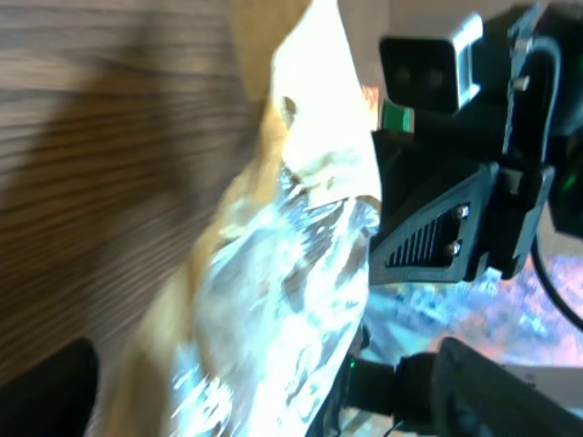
closer one (point (577, 30), point (86, 141)) - Point (86, 141)
camera range to point (388, 223) - 0.178m
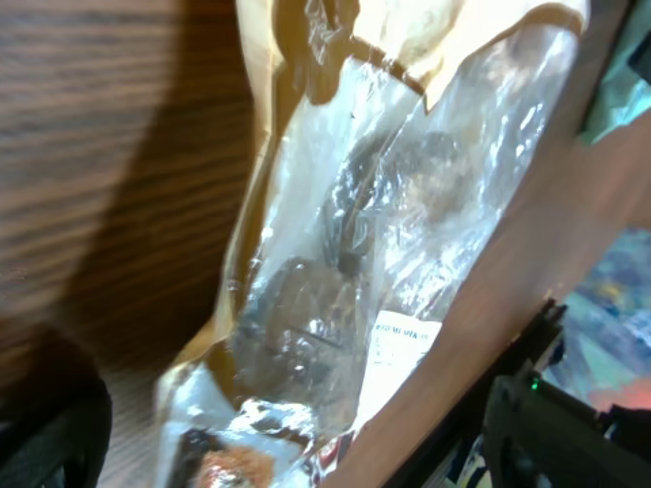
closer one (point (73, 25), point (579, 407)) - Point (73, 25)
camera range to point (270, 260) - 0.097m
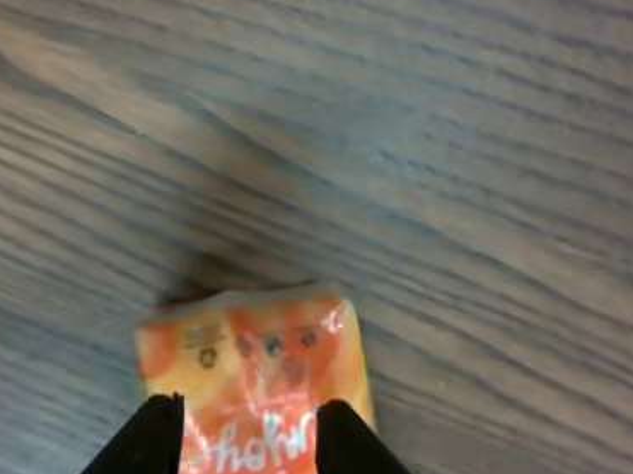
closer one (point (144, 447), point (326, 195)) - Point (144, 447)
camera range to point (130, 159) - 0.144m
